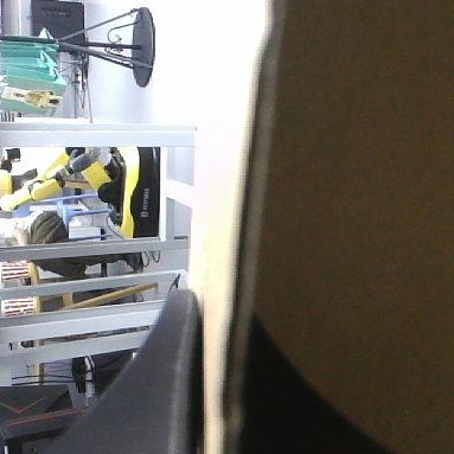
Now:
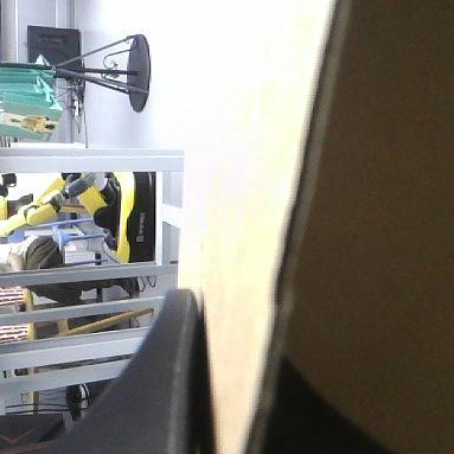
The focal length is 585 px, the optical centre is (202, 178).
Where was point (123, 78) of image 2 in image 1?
[128, 53]
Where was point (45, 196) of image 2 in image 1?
[50, 171]
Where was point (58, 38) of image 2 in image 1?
[62, 11]
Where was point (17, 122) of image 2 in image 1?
[21, 97]
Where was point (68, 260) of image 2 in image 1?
[72, 235]
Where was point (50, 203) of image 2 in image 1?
[54, 178]
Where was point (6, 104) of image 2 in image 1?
[10, 79]
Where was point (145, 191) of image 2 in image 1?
[149, 166]
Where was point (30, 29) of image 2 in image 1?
[33, 1]
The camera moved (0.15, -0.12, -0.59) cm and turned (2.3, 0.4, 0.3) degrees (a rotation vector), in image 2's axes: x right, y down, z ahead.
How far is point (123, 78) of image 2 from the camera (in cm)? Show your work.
In image 1: (128, 53)
Lens distortion: small
With the camera's turn undone = (128, 53) rotated by (-2.3, -0.4, -0.3) degrees = (124, 78)
Shift in x = 124 - 123 = 1 px, too small to triangulate
Depth ≈ 364.5 cm
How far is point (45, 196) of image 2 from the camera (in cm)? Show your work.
In image 1: (50, 171)
Lens distortion: small
With the camera's turn undone = (50, 171) rotated by (-2.3, -0.4, -0.3) degrees = (46, 195)
Shift in x = 46 - 45 = 1 px, too small to triangulate
Depth ≈ 299.8 cm
